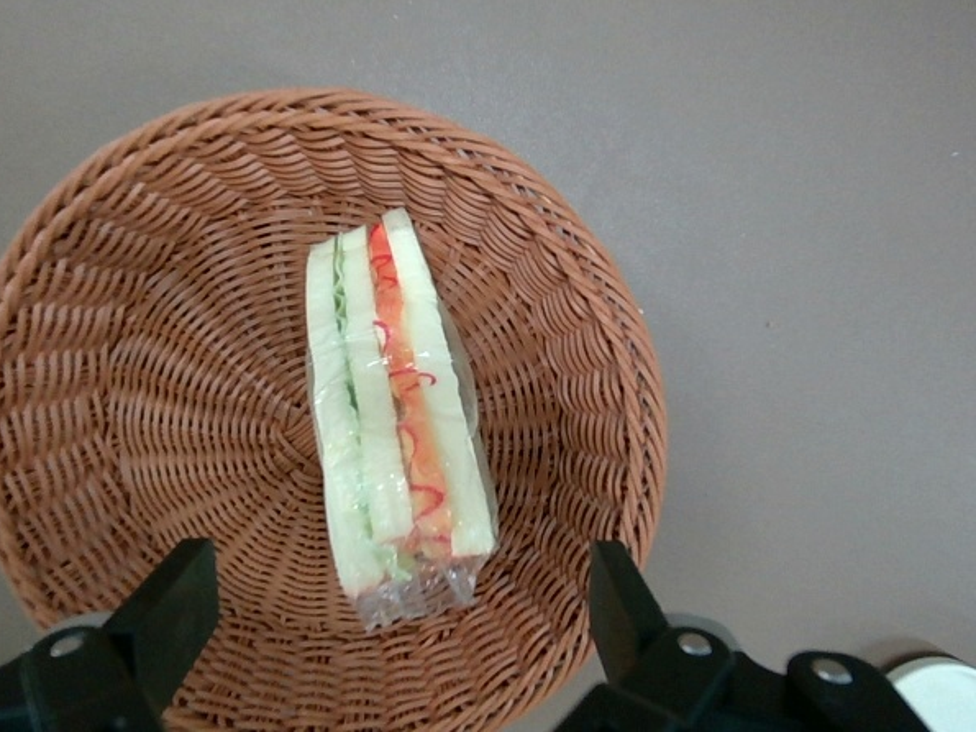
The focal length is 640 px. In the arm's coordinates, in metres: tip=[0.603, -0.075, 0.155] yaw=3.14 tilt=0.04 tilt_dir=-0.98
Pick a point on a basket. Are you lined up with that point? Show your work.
Basket: at (141, 371)
Going straight down, the gripper lands at: (415, 515)
Gap right in the picture ≈ -0.139 m
Gap up in the picture ≈ 0.024 m
Picture right, in the arm's axes = (cos(yaw), sin(yaw)) = (cos(3.14), sin(3.14)) = (-1.000, 0.002)
Picture up, in the arm's axes = (-sin(yaw), cos(yaw)) = (-0.002, -1.000)
Move = gap right × picture right + gap up × picture up = -0.139 × (-1.000, 0.002) + 0.024 × (-0.002, -1.000) = (0.139, -0.024) m
New position = tip + move = (0.603, -0.075) + (0.139, -0.024) = (0.742, -0.099) m
Length of the move = √(0.139² + (-0.024)²) = 0.141 m
Lined up (within 0.02 m)? 0.141 ≥ 0.02, so no
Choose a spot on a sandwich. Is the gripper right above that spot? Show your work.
Sandwich: at (394, 412)
Going straight down, the gripper lands at: (415, 515)
Gap right in the picture ≈ -0.008 m
Gap up in the picture ≈ 0.025 m
Picture right, in the arm's axes = (cos(yaw), sin(yaw)) = (cos(3.14), sin(3.14)) = (-1.000, 0.002)
Picture up, in the arm's axes = (-sin(yaw), cos(yaw)) = (-0.002, -1.000)
Move = gap right × picture right + gap up × picture up = -0.008 × (-1.000, 0.002) + 0.025 × (-0.002, -1.000) = (0.008, -0.025) m
New position = tip + move = (0.603, -0.075) + (0.008, -0.025) = (0.611, -0.100) m
Length of the move = √(0.008² + (-0.025)²) = 0.026 m
Lined up (within 0.02 m)? 0.026 ≥ 0.02, so no
